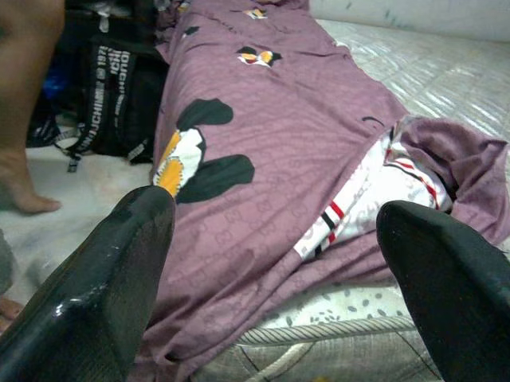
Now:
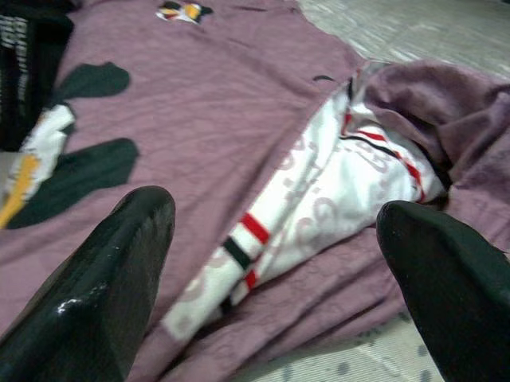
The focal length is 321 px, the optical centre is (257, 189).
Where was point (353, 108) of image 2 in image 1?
[392, 146]
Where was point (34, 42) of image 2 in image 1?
[133, 70]
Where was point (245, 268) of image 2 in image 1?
[331, 230]
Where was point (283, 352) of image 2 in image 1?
[347, 278]
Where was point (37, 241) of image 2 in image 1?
[213, 208]
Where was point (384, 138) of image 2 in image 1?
[413, 167]
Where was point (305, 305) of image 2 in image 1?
[359, 254]
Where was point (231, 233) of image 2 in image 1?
[325, 210]
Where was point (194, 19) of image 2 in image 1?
[268, 63]
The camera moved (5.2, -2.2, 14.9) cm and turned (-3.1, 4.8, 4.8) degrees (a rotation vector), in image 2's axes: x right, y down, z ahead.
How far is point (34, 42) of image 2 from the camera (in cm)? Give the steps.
In image 1: (133, 70)
Lens distortion: small
With the camera's turn undone = (133, 70) rotated by (3.1, -4.8, -4.8) degrees = (87, 57)
Parallax in x = 87 − 34 = 53 px
Pixels from centre = 87 − 257 = -170 px
Depth = (focal length × move right − pixels from centre × move ahead) ÷ parallax = (321 × 5.2 − (-170) × 14.9) ÷ 53 = (1669.2 − (-2533)) ÷ 53 = 4202.2 ÷ 53 = 79.3 cm
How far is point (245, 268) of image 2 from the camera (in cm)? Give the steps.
In image 1: (331, 230)
Lens distortion: small
With the camera's turn undone = (331, 230) rotated by (3.1, -4.8, -4.8) degrees = (305, 207)
Parallax in y = 207 − 268 = -61 px
Pixels from centre = 207 − 189 = 18 px
Depth = (focal length × move down − pixels from centre × move ahead) ÷ parallax = (321 × (-2.2) − 18 × 14.9) ÷ (-61) = (-706.2 − 268.2) ÷ (-61) = -974.4 ÷ (-61) = 16.0 cm
